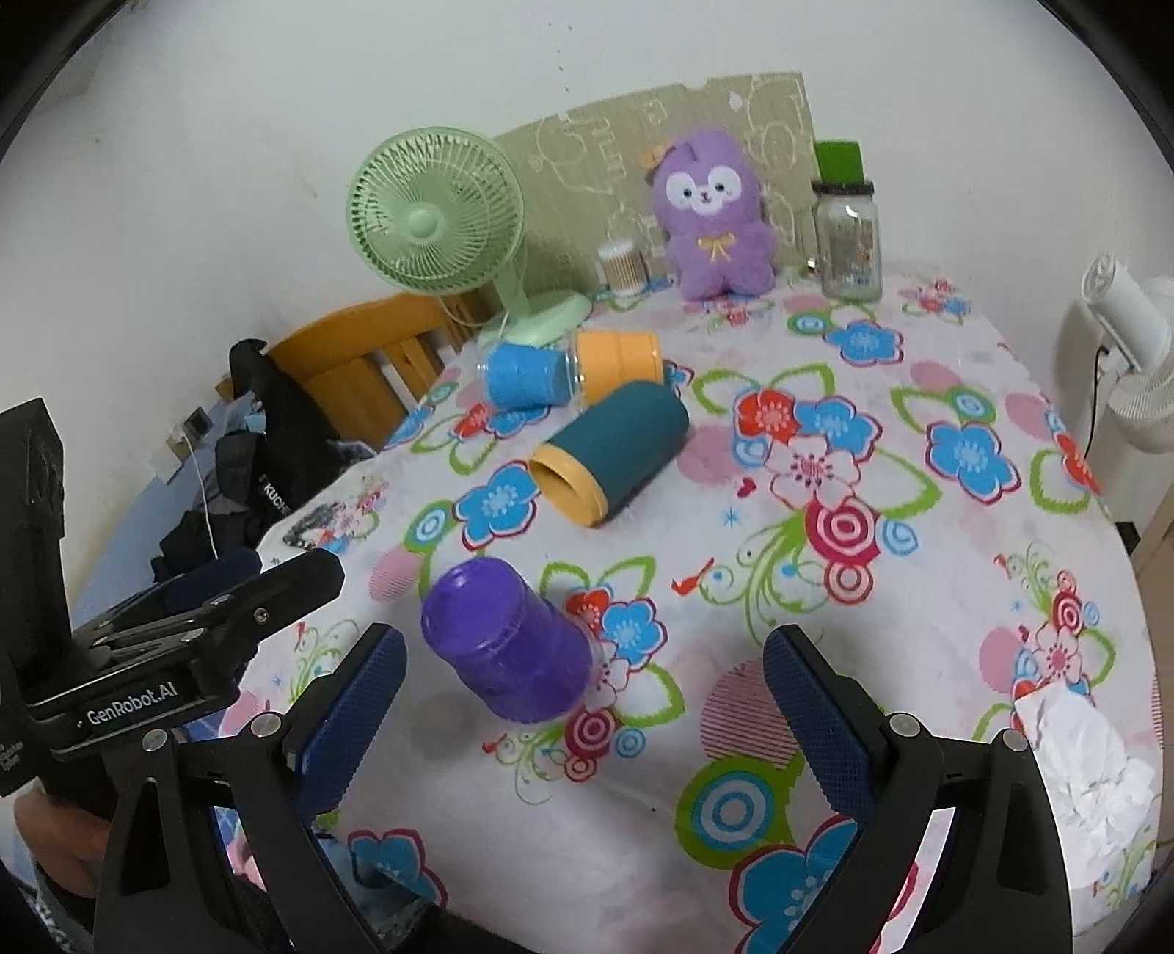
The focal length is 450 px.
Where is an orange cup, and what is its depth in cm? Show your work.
Location: (609, 359)
Edge pixels: (572, 372), (659, 345)
Size in pixels = sqrt((659 - 572)**2 + (372 - 345)**2) = 91 px
Real size ~ 7.8 cm
Distance = focal length * real size / size in pixels = 450 * 7.8 / 91 = 38.6 cm
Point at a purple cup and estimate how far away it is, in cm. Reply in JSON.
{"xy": [511, 647], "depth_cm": 18.4}
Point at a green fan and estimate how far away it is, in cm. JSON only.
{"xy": [434, 213], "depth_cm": 39.1}
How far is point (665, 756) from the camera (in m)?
0.191
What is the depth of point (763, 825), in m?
0.151
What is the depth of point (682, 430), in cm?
31.6
